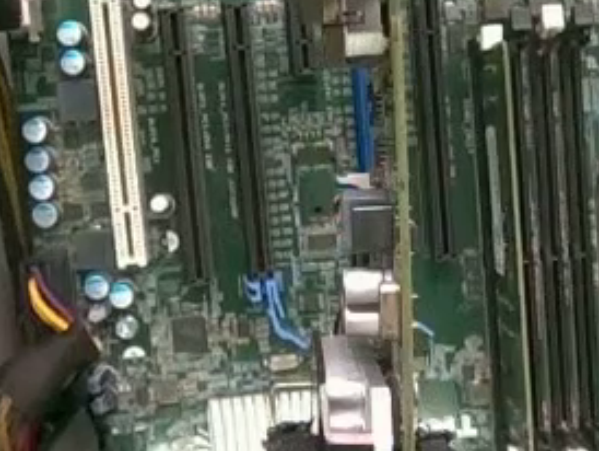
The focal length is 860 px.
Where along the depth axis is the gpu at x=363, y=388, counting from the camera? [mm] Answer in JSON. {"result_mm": 140}
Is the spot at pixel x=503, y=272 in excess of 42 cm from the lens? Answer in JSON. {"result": false}
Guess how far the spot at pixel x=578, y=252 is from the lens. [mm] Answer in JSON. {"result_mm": 294}
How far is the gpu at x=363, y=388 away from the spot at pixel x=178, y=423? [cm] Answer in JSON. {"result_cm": 16.9}
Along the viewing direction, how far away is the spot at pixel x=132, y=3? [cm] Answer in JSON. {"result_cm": 27.9}
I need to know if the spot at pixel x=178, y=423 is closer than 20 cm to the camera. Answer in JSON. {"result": false}
